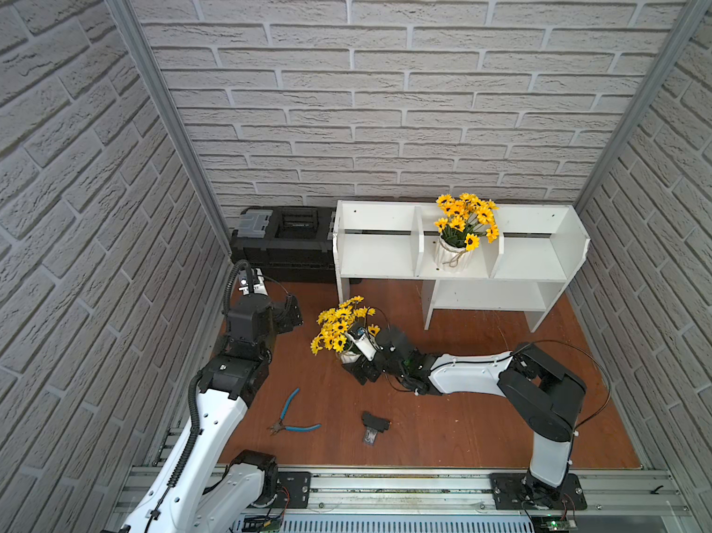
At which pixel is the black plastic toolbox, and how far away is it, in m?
(277, 244), 1.016 m
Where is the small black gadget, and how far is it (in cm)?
(373, 426), 83.5 cm
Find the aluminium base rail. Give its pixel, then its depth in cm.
(371, 492), 76.8 cm
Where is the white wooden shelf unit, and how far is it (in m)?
(536, 248), 0.902 m
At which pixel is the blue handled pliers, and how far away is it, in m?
(280, 427), 0.840 m
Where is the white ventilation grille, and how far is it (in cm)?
(393, 527), 72.0 cm
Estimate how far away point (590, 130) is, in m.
0.926
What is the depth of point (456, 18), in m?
0.734
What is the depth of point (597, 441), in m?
0.836
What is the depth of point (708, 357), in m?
0.685
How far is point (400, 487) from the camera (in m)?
0.771
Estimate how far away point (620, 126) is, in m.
0.900
